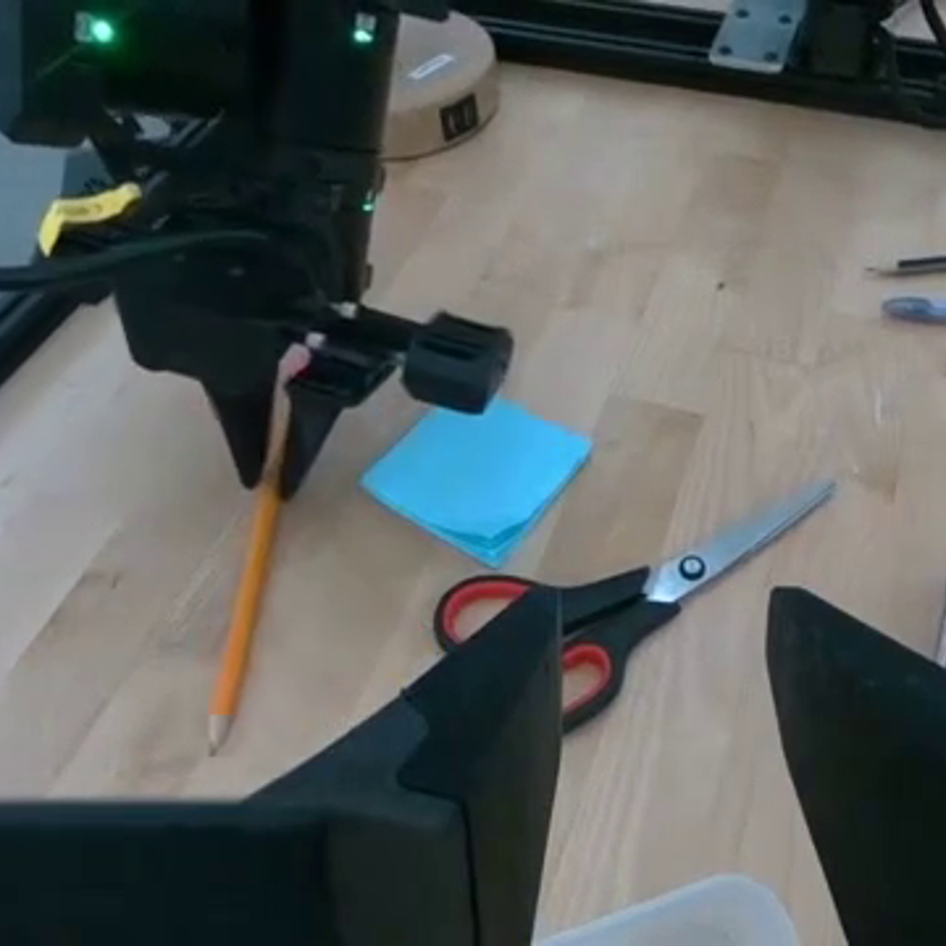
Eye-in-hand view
Find the distance between the orange pencil seen at (x=250, y=592) and the camera. The orange pencil seen at (x=250, y=592) sits about 35.4 cm away.
Tell me how much farther the gripper must advance to line up with the red-handled scissors. 21.0 cm ahead.
distance left right from fingers to the red-handled scissors? It's 0.2 cm to the left.
In the left-right direction, how far is the orange pencil seen at (x=250, y=592) from the fingers? That's 15.3 cm to the left.
